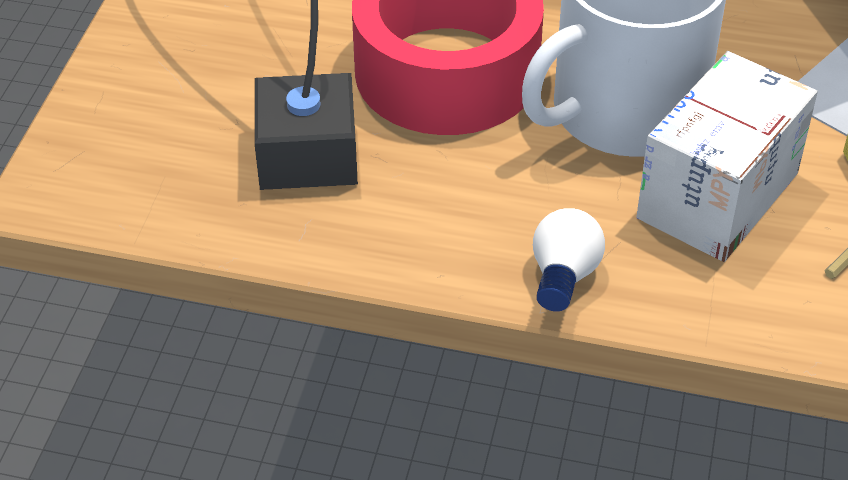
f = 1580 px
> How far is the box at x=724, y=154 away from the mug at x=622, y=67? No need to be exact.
0.08 m.
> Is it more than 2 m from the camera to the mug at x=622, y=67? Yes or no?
No.
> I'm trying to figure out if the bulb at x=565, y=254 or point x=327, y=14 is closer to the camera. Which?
The bulb at x=565, y=254.
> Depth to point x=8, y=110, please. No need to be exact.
2.10 m.
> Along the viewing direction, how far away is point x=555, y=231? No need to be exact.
0.77 m.
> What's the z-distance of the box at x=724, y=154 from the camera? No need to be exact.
0.77 m.
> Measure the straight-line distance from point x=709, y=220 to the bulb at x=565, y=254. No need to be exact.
0.08 m.
